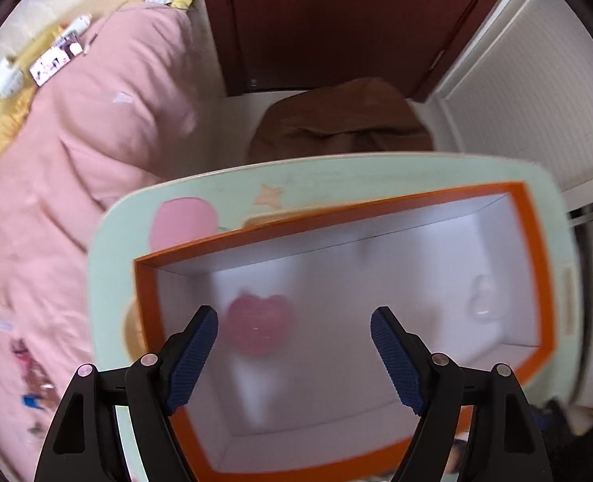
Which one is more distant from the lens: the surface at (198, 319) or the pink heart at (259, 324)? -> Comparing how far the surface at (198, 319) and the pink heart at (259, 324) are from the camera, the farther is the pink heart at (259, 324).
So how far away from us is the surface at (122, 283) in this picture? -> The estimated depth of the surface at (122, 283) from the camera is 163 millimetres.
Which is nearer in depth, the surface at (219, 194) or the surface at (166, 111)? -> Of the surface at (219, 194) and the surface at (166, 111), the one in front from the camera's view is the surface at (219, 194).
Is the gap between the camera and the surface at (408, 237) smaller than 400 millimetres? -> yes
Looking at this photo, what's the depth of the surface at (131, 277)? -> The distance from the camera to the surface at (131, 277) is 164 millimetres.
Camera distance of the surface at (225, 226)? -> The image puts the surface at (225, 226) at a depth of 173 millimetres.
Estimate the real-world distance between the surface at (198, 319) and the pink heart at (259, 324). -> The distance separating the surface at (198, 319) and the pink heart at (259, 324) is roughly 64 millimetres.
